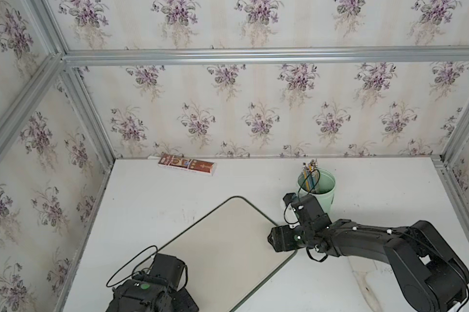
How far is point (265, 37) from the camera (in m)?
0.96
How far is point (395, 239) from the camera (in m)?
0.59
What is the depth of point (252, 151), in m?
1.25
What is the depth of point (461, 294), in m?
0.56
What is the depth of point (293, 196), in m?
0.93
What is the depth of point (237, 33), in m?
0.95
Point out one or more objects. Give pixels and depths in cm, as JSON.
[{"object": "red snack packet", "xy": [166, 160], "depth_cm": 120.5}]
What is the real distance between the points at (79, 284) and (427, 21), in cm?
115.9
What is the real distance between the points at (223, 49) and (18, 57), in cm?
49.1
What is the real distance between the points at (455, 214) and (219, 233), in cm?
72.5
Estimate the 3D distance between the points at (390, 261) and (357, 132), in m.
0.72
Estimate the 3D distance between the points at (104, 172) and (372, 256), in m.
0.97
